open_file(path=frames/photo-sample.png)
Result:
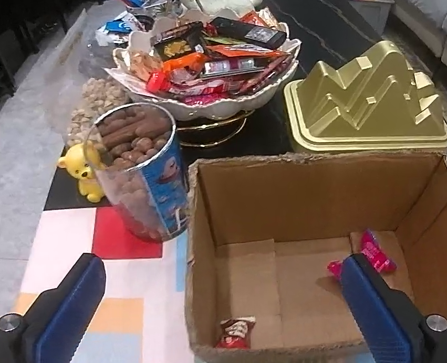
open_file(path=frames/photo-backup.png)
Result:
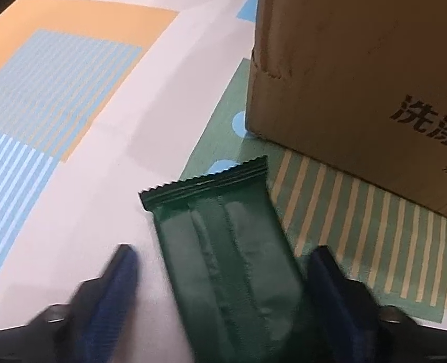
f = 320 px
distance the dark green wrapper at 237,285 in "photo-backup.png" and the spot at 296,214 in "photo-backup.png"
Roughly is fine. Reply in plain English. From the dark green wrapper at 237,285 in "photo-backup.png" to the spot at 296,214 in "photo-backup.png" it is 41 mm.
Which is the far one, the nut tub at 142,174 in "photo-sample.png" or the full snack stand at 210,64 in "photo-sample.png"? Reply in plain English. Of the pair the nut tub at 142,174 in "photo-sample.png" and the full snack stand at 210,64 in "photo-sample.png", the one farther out is the full snack stand.
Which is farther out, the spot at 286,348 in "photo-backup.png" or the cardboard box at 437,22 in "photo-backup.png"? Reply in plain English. As for the spot at 286,348 in "photo-backup.png" and the cardboard box at 437,22 in "photo-backup.png", the farther away is the spot at 286,348 in "photo-backup.png".
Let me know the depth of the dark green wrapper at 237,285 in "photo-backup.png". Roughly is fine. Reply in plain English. The photo places the dark green wrapper at 237,285 in "photo-backup.png" at a depth of 112 mm.
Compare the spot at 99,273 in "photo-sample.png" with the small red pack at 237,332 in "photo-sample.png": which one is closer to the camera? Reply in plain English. Looking at the spot at 99,273 in "photo-sample.png" and the small red pack at 237,332 in "photo-sample.png", what sits nearer the lens is the spot at 99,273 in "photo-sample.png".
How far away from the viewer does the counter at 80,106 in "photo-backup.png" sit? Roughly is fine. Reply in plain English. Judging by eye, the counter at 80,106 in "photo-backup.png" is 161 mm from the camera.
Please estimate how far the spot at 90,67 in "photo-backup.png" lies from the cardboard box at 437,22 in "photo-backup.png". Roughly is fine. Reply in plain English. Measured point to point, the spot at 90,67 in "photo-backup.png" and the cardboard box at 437,22 in "photo-backup.png" are 178 mm apart.
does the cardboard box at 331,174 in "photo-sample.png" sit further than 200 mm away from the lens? yes
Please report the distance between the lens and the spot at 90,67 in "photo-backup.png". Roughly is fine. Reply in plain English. In camera coordinates, the spot at 90,67 in "photo-backup.png" has a depth of 174 mm.
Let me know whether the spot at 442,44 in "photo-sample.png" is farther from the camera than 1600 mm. no
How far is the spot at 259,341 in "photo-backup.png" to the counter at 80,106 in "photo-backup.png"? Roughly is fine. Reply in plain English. distance from the spot at 259,341 in "photo-backup.png" to the counter at 80,106 in "photo-backup.png" is roughly 145 mm
